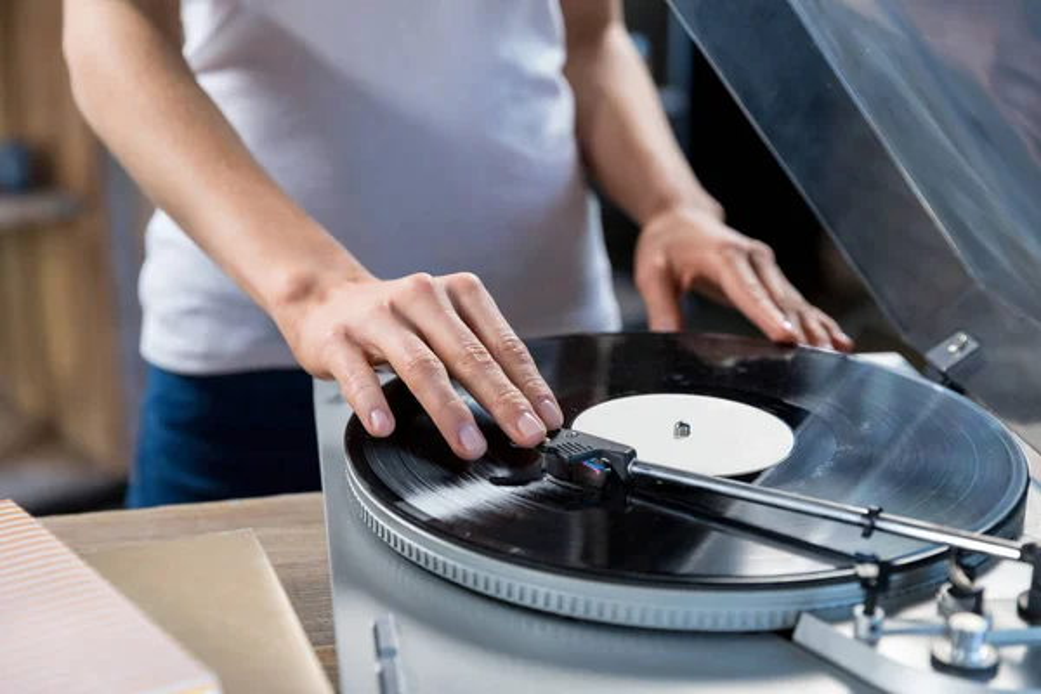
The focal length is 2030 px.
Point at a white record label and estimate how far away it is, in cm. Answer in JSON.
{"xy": [693, 432], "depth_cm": 95.2}
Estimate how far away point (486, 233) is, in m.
1.298
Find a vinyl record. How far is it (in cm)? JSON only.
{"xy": [694, 528], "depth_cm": 84.1}
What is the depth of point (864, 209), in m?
1.061
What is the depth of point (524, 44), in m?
1.300
